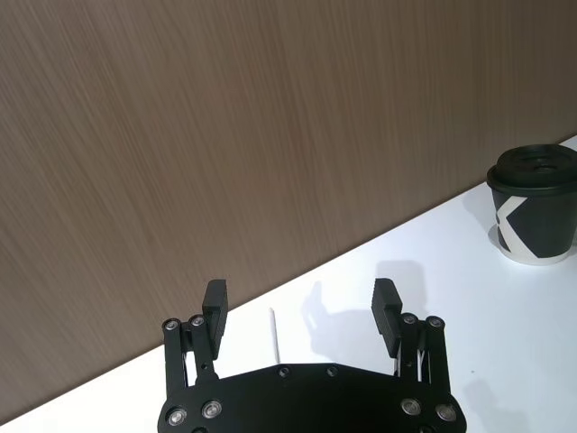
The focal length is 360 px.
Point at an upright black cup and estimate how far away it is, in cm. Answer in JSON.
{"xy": [533, 217], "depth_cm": 34.4}
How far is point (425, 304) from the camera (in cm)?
36.9
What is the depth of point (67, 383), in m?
0.380
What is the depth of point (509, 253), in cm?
39.1
